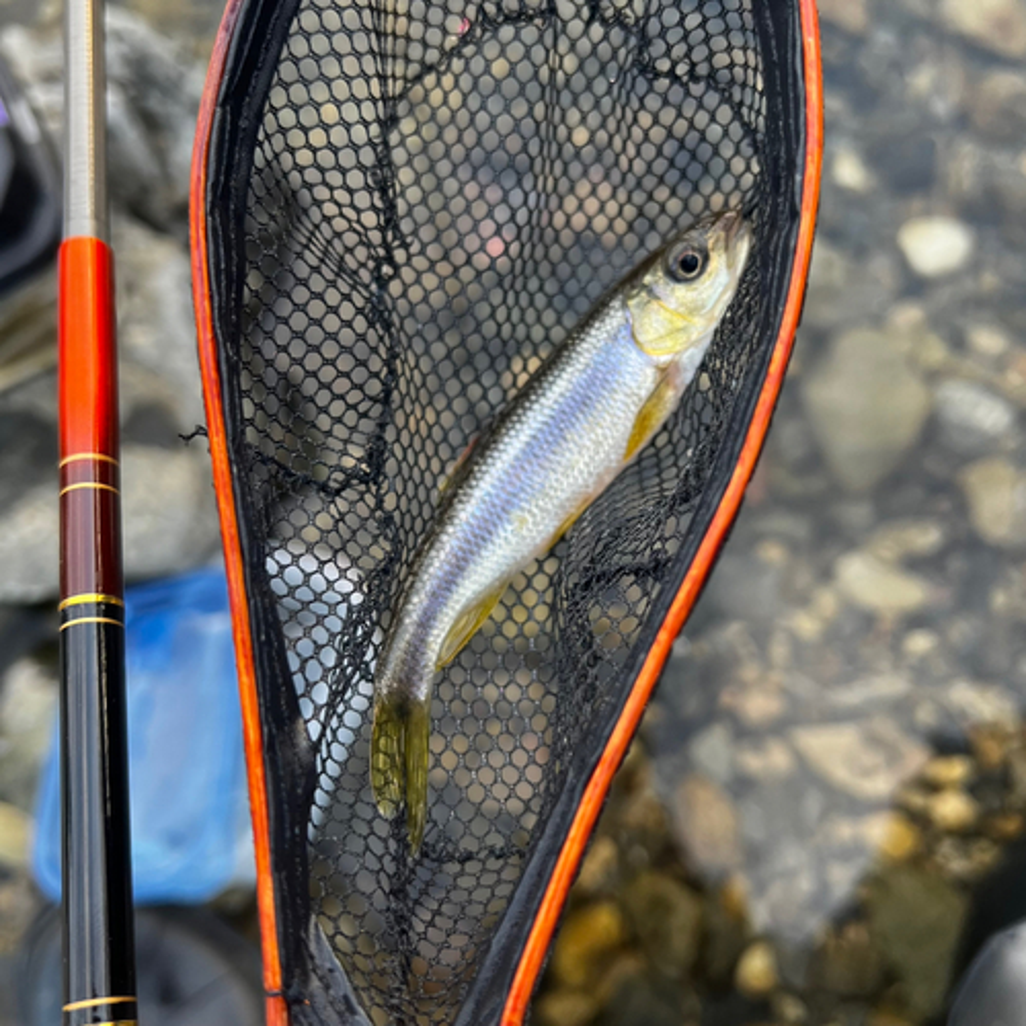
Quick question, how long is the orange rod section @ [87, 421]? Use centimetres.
8.7

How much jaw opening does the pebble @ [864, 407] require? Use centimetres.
4.6

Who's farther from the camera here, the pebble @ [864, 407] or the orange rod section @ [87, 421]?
pebble

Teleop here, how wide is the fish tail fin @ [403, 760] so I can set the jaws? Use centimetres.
1.5

